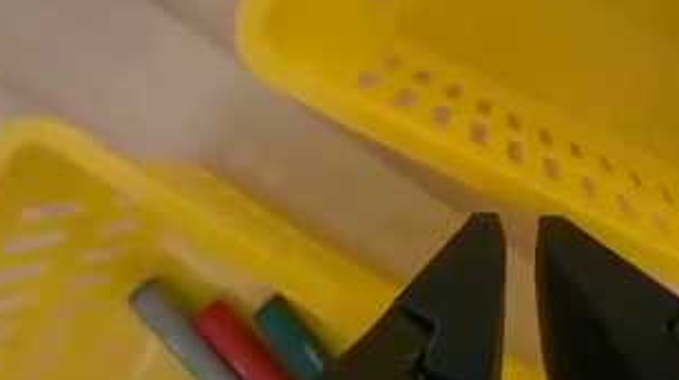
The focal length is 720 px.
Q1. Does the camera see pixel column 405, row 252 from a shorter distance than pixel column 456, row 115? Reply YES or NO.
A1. NO.

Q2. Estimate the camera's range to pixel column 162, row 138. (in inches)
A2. 6.9

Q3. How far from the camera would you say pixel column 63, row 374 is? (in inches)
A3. 7.1

